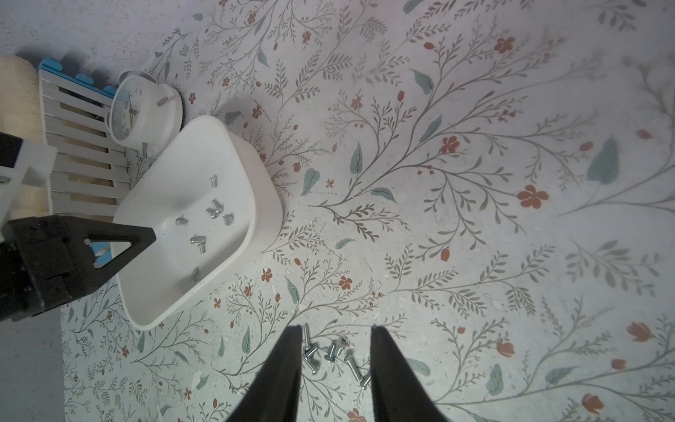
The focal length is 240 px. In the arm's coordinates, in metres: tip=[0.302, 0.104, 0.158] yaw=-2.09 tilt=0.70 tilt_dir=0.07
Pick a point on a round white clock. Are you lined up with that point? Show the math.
Round white clock: at (144, 117)
Spot straight below the gripper: (401, 279)
Offset right in the picture ≈ -0.345 m
Offset up in the picture ≈ 0.190 m
Picture right, in the arm's axes = (cos(yaw), sin(yaw)) = (cos(-2.09), sin(-2.09)) = (-0.496, -0.868)
Picture up, in the arm's axes = (-sin(yaw), cos(yaw)) = (0.868, -0.496)
Move = offset right × picture right + offset up × picture up = -0.345 × (-0.496, -0.868) + 0.190 × (0.868, -0.496) = (0.336, 0.205) m
Target = tip + move = (0.302, 0.104) + (0.336, 0.205) = (0.638, 0.309) m
Length of the move = √(0.336² + 0.205²) = 0.394 m
Lined up (within 0.02 m)? 0.394 ≥ 0.02, so no
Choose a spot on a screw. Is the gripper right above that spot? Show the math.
Screw: at (350, 356)
Spot straight below the gripper: (401, 279)
Offset right in the picture ≈ -0.051 m
Offset up in the picture ≈ -0.076 m
Picture right, in the arm's axes = (cos(yaw), sin(yaw)) = (cos(-2.09), sin(-2.09)) = (-0.496, -0.868)
Picture up, in the arm's axes = (-sin(yaw), cos(yaw)) = (0.868, -0.496)
Move = offset right × picture right + offset up × picture up = -0.051 × (-0.496, -0.868) + (-0.076) × (0.868, -0.496) = (-0.041, 0.082) m
Target = tip + move = (0.302, 0.104) + (-0.041, 0.082) = (0.261, 0.186) m
Length of the move = √((-0.041)² + 0.082²) = 0.092 m
Lined up (within 0.02 m)? 0.092 ≥ 0.02, so no
